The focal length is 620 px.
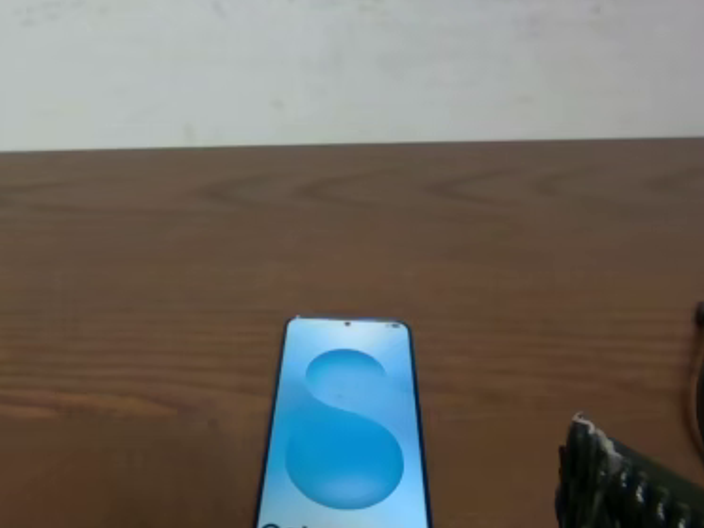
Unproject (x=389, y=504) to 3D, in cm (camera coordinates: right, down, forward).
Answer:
(1.5, 10.4, 27.1)

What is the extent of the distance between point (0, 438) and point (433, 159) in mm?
439

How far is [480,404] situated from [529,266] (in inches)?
5.77

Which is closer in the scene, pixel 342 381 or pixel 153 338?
pixel 342 381

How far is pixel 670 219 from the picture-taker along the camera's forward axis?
0.52 meters

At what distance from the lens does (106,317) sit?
37.5 centimetres

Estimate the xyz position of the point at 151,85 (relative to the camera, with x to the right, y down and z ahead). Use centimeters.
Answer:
(-18.9, -16.8, 55.6)

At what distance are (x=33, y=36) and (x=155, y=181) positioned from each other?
0.566 feet

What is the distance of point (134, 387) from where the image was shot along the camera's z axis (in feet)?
1.07

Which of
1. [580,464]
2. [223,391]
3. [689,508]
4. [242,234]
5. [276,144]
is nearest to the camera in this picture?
[689,508]

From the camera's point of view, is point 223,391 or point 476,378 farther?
point 476,378

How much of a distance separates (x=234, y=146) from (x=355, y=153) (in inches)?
4.73

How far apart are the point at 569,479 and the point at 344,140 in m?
0.54

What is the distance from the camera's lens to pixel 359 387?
328 mm

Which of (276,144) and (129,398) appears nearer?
(129,398)

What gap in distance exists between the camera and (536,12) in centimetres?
57.8

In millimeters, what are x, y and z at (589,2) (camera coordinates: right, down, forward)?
(213, -238, 581)

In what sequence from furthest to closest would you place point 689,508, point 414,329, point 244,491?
point 414,329
point 244,491
point 689,508

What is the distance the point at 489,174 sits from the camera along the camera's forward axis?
0.57 metres

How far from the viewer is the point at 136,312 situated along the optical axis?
0.38 meters

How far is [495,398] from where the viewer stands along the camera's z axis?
0.34 m

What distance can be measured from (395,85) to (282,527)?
0.44 meters

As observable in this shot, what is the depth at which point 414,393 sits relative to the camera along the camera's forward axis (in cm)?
32.8
